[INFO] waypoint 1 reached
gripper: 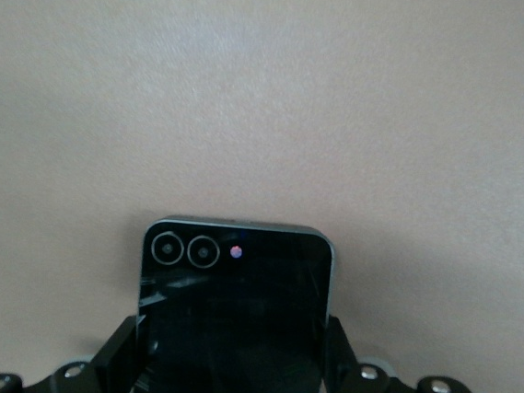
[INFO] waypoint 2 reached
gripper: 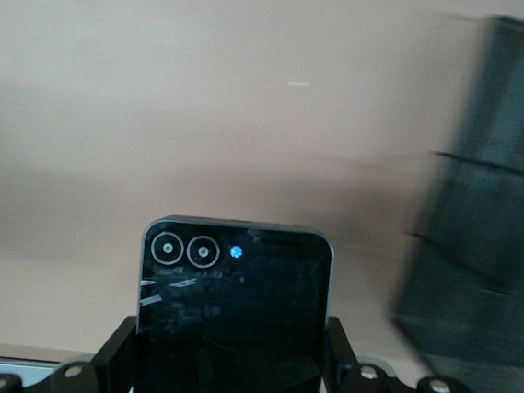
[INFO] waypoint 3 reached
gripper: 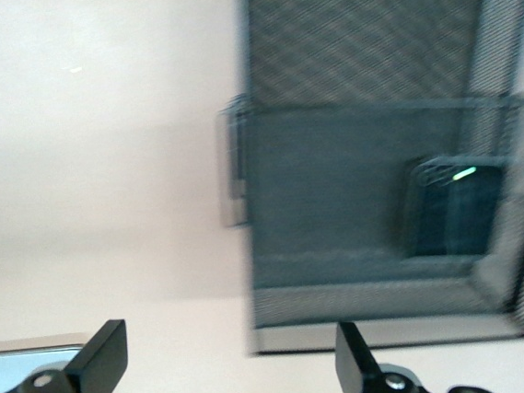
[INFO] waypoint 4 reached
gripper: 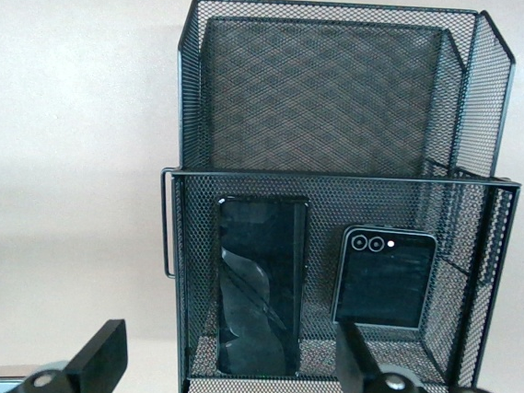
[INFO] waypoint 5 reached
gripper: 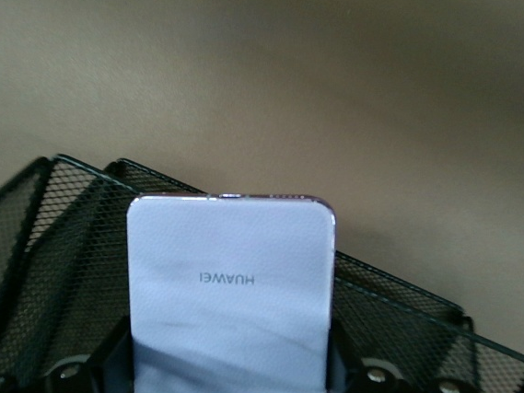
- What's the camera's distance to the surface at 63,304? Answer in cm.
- Close to 22.0 centimeters.
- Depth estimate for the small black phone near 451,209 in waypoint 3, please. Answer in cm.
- Around 27.3 centimeters.
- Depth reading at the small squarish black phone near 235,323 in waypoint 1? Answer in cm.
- It's roughly 13.5 centimeters from the lens.
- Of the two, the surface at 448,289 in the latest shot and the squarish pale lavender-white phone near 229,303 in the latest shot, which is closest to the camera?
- Should be the squarish pale lavender-white phone near 229,303 in the latest shot.
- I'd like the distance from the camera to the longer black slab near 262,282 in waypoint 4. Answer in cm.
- 28.6 centimeters or so.
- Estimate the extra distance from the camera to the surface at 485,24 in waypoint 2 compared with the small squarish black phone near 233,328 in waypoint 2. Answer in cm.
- Close to 20.2 centimeters.
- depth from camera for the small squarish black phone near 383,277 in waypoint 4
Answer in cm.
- Its depth is about 27.9 centimeters.
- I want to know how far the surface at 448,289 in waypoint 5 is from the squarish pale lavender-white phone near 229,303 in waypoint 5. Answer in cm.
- Estimated: 17.1 centimeters.
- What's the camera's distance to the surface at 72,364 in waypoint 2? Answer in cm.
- The camera is 11.1 centimeters from the surface at 72,364 in waypoint 2.
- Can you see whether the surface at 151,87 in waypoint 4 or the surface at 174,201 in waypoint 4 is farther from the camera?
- I'd go with the surface at 151,87 in waypoint 4.
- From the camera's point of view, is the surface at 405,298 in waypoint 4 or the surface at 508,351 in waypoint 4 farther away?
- The surface at 508,351 in waypoint 4 is the farther one.
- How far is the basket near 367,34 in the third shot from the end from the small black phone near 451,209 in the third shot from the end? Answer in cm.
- I get 19.6 centimeters.
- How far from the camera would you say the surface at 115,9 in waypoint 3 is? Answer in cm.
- It's 33.7 centimeters away.
